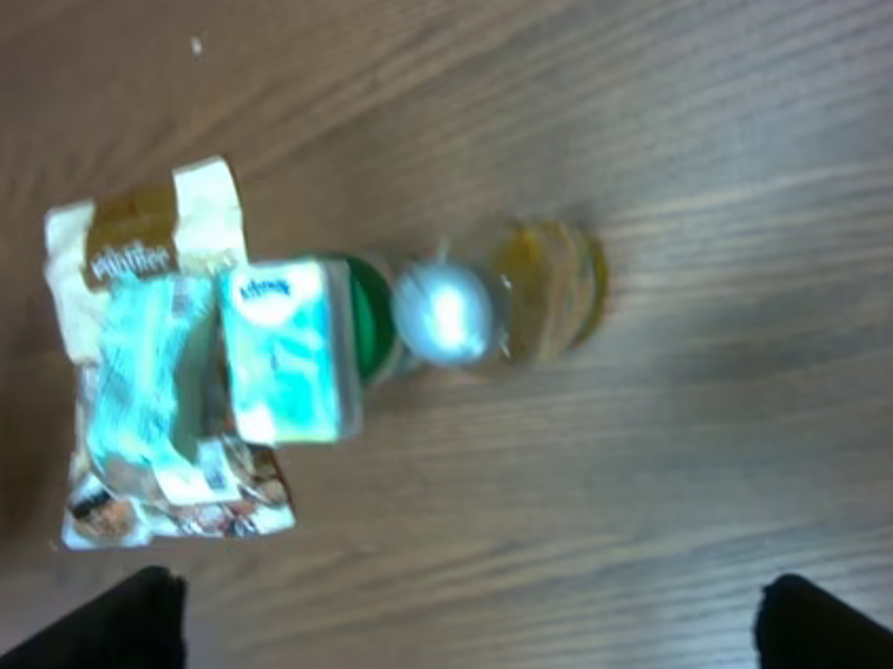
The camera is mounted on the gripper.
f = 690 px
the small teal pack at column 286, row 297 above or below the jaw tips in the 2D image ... above
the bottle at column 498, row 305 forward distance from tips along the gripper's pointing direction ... 12.3 cm
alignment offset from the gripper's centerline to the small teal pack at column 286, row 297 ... 8.4 cm to the left, 2.5 cm down
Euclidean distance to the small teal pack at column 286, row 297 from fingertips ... 21.3 cm
